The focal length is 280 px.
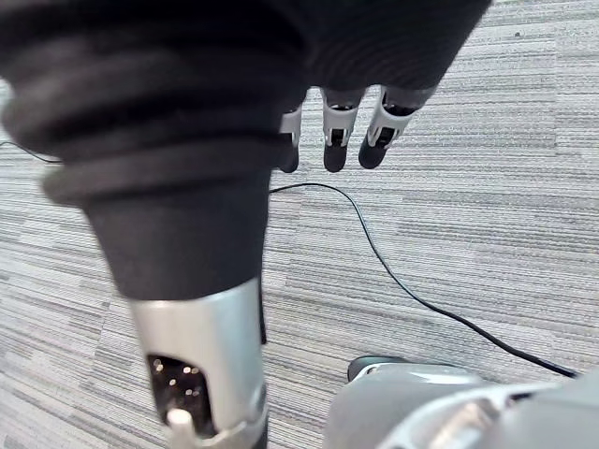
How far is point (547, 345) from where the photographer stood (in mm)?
496

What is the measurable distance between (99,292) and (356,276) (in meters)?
0.77

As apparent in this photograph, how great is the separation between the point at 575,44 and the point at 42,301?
1.66 meters

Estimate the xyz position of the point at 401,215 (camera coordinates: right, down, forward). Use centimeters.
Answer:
(25.2, -4.5, 64.6)

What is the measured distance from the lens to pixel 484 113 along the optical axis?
0.65 meters

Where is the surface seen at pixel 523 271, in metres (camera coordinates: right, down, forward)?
(0.448, 0.071, 0.542)

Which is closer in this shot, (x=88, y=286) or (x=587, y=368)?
(x=587, y=368)

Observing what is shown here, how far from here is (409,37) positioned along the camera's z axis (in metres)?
0.06

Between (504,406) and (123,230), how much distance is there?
243 mm

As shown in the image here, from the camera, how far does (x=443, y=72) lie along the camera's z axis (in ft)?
0.28

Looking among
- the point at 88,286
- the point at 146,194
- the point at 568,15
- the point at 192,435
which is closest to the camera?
the point at 146,194

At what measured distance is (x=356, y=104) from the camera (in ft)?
0.46

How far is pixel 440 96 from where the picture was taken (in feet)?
2.30

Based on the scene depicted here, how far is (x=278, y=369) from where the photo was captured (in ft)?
2.05

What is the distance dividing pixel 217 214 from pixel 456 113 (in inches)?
31.05

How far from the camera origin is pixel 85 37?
0.05 m

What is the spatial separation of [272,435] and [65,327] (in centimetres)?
72.5

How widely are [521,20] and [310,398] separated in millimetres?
1045

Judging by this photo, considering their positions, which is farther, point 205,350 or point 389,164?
point 389,164

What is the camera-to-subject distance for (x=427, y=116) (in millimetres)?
696

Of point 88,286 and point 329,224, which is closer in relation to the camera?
point 329,224

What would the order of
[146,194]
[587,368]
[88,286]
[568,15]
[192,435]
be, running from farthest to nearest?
[88,286]
[568,15]
[587,368]
[192,435]
[146,194]

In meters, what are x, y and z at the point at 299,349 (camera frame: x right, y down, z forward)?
(0.015, 0.254, 0.626)
